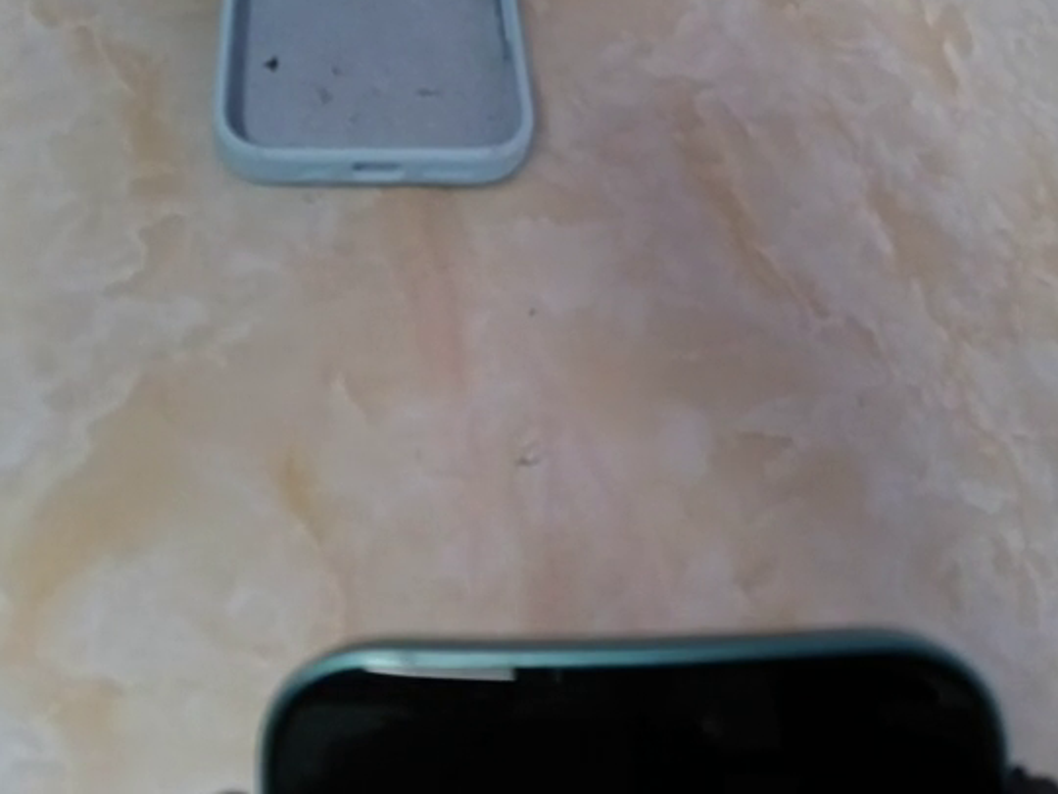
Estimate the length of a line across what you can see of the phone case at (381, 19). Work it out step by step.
Real size ≈ 7.9 cm
Edges: (222, 19), (520, 19)
Size in the image = 520 - 222 = 298 px
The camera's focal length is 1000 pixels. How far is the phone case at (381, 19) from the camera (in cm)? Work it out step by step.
Depth = focal length × real size / size in the image = 1000 × 7.9 / 298 = 26.5 cm
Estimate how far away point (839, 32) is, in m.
0.32
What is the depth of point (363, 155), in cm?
23.1
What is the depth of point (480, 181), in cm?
24.1
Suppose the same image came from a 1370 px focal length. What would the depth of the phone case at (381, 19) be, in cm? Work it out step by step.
Depth = focal length × real size / size in the image = 1370 × 7.9 / 298 = 36.3 cm
